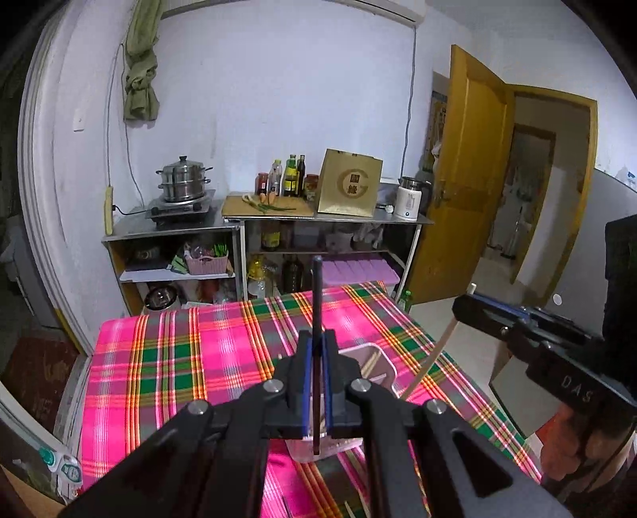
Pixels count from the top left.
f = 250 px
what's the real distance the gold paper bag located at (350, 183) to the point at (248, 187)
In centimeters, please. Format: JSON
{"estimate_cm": 67.4}

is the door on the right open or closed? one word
open

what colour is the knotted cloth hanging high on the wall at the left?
olive green

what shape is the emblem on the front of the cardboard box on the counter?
round

